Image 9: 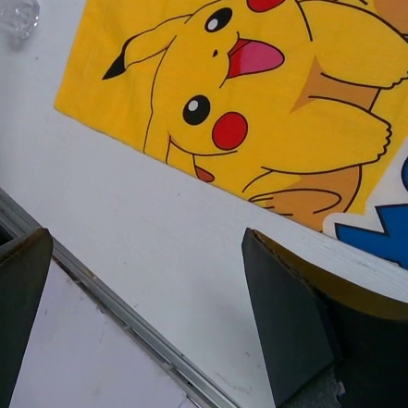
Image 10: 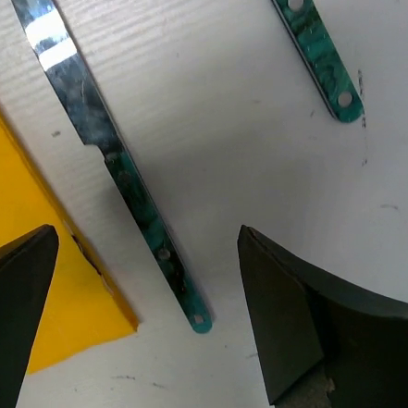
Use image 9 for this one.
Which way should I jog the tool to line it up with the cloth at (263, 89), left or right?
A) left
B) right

B

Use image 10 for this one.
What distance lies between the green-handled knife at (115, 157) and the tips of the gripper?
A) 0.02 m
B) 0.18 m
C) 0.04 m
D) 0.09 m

C

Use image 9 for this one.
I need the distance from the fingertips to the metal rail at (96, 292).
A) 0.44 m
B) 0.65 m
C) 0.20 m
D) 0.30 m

D

